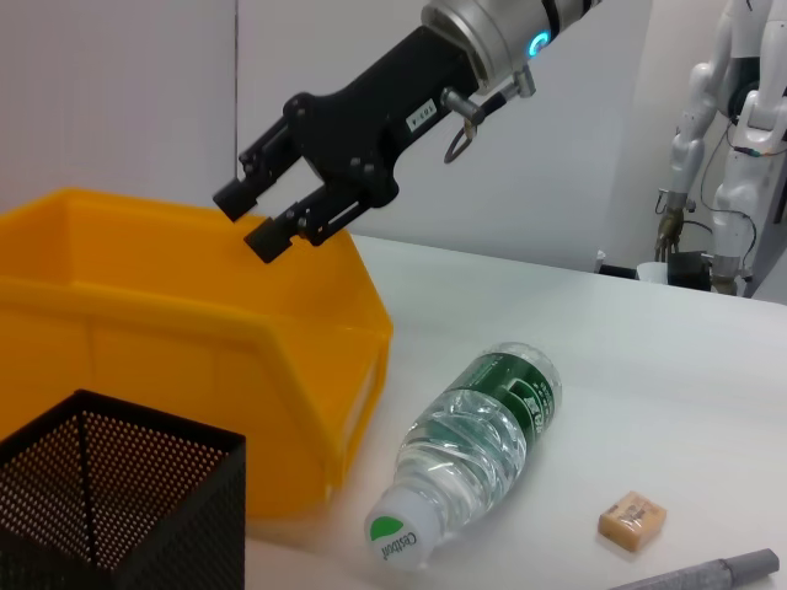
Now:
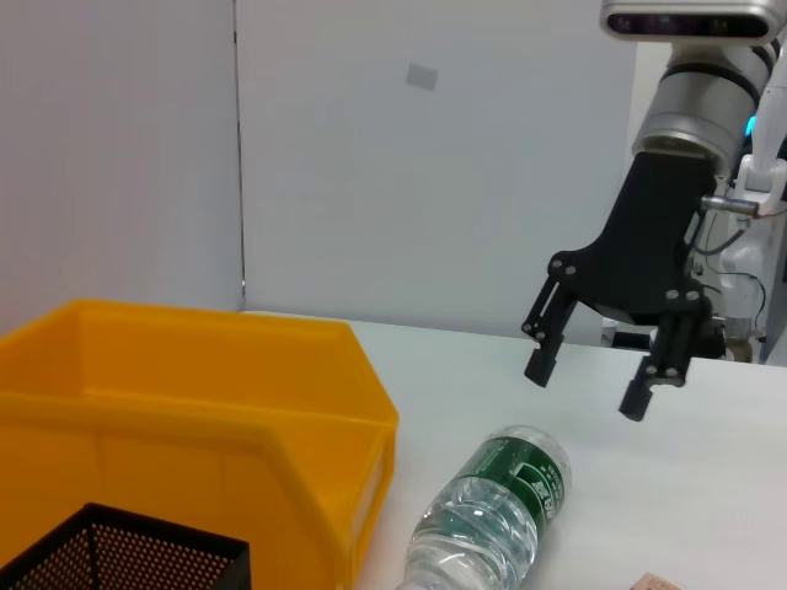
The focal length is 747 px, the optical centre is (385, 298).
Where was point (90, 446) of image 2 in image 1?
[80, 336]
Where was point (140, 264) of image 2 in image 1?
[131, 159]
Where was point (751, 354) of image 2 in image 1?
[736, 293]
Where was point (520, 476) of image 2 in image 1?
[513, 391]
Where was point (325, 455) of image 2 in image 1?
[316, 361]
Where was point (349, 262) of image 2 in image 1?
hidden
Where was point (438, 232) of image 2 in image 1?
[439, 147]
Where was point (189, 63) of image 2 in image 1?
out of view
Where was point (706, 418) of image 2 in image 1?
[695, 348]
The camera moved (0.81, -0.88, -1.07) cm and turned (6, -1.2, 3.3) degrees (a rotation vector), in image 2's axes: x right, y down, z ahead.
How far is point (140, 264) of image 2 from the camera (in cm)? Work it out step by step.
In image 1: (131, 159)
Lens distortion: small
Without the rotation = (131, 159) rotated by (-6, 1.2, -3.3) degrees = (146, 253)
Shift in y = 253 - 264 = -11 px
Pixels from centre = 253 - 298 = -45 px
Depth = (focal length × move down - pixels from centre × move ahead) / shift = (747 × (-0.88) - (-45) × (-1.07)) / (-11) = (-657.36 - 48.15) / (-11) = -705.51 / (-11) = 64.1 cm
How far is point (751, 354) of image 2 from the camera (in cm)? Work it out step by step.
In image 1: (736, 293)
Lens distortion: small
Without the rotation = (736, 293) rotated by (-6, 1.2, -3.3) degrees = (758, 351)
Shift in x = 758 - 751 = 7 px, too small to triangulate
Estimated depth ≈ 184.0 cm
